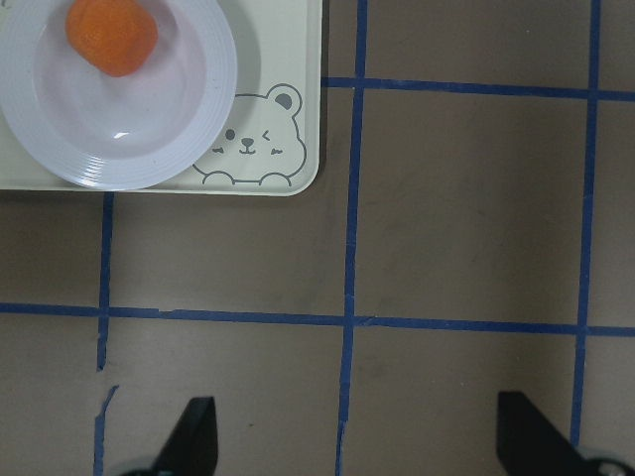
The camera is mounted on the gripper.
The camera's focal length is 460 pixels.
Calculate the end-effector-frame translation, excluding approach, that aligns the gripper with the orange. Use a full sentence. To face the orange head-on, the hand should translate 18.8 centimeters to the left and 21.0 centimeters up.
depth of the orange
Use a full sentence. From the lens, the orange is about 38.8 centimeters away.
